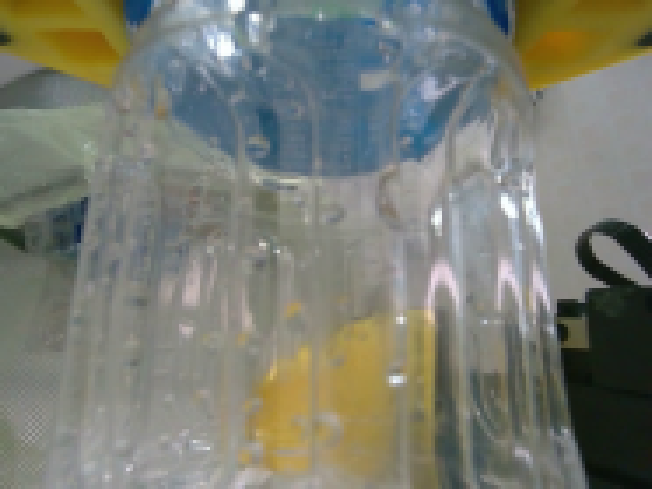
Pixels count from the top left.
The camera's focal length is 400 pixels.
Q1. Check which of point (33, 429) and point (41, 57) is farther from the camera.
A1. Point (33, 429)

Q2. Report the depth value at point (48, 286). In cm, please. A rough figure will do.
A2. Roughly 36 centimetres

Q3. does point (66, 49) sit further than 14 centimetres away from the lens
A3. No

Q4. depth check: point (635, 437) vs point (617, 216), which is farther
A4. Point (617, 216)

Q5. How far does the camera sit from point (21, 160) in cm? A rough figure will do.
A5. Roughly 14 centimetres

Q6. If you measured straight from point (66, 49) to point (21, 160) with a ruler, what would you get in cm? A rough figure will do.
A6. Roughly 10 centimetres

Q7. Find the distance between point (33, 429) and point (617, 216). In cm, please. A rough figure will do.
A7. Roughly 74 centimetres

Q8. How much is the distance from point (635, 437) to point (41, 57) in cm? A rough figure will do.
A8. Roughly 15 centimetres

